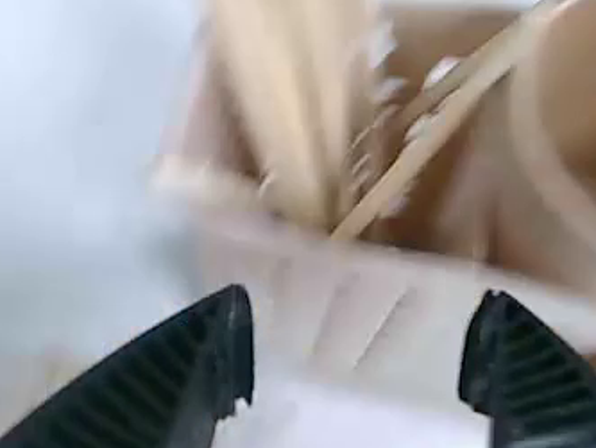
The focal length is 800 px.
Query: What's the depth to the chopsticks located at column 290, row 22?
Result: about 7.4 inches
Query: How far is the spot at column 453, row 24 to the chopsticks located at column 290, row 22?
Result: about 1.8 inches
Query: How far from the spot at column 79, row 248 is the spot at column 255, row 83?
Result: about 6.8 inches
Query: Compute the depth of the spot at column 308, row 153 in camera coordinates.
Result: about 8.0 inches
